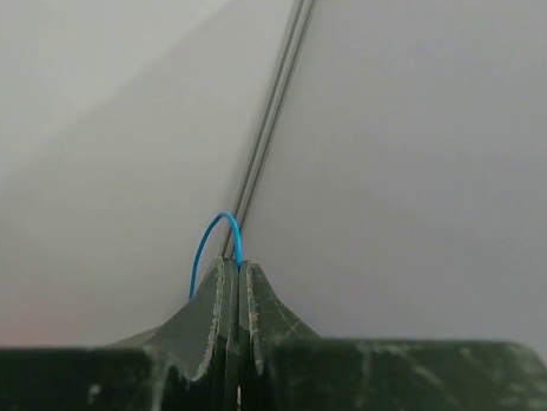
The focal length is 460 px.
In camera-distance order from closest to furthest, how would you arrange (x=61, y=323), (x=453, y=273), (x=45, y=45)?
1. (x=45, y=45)
2. (x=453, y=273)
3. (x=61, y=323)

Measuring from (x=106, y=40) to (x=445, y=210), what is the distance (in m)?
0.605

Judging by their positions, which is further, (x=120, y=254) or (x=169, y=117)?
(x=120, y=254)

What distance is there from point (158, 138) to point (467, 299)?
0.599 metres

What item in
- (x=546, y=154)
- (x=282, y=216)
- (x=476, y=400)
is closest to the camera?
(x=476, y=400)

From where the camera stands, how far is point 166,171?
0.872 metres

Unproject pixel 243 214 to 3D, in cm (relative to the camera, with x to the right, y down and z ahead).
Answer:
(-7.1, 2.1, 107.9)

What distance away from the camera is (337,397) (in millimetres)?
32

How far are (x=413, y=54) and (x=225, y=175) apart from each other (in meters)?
0.441

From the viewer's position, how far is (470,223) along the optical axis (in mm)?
776

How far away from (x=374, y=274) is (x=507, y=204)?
10.54 inches

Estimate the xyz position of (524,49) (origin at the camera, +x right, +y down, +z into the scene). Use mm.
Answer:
(372, -232, 707)

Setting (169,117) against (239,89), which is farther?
(239,89)

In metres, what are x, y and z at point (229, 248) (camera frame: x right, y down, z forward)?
(-0.109, 0.105, 1.129)

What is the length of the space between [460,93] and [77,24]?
595 mm

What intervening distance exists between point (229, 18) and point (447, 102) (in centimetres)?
39.9

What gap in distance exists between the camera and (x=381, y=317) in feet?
2.929

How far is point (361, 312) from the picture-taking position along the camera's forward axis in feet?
3.017

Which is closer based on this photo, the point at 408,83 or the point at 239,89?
the point at 408,83

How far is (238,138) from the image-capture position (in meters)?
0.979

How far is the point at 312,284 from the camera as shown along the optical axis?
98.7 cm

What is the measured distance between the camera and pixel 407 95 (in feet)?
2.699

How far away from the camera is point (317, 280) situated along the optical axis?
978 mm
